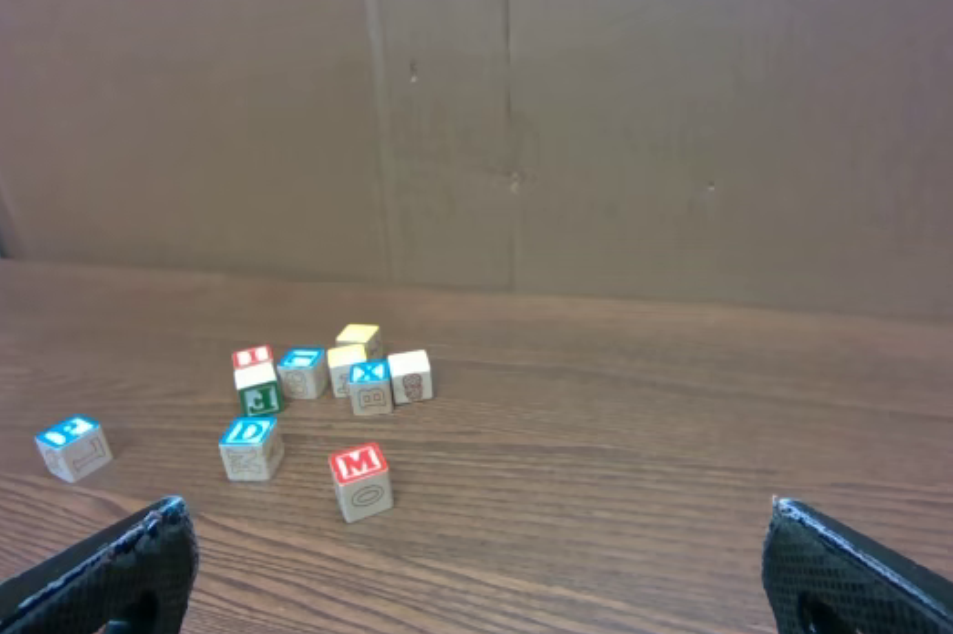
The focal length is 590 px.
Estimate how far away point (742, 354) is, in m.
0.51
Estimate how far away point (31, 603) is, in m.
0.06
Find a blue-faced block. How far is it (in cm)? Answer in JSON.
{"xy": [71, 447], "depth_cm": 39.4}
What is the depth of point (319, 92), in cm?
63.2
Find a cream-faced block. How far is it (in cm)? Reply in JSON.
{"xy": [410, 376], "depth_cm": 45.5}
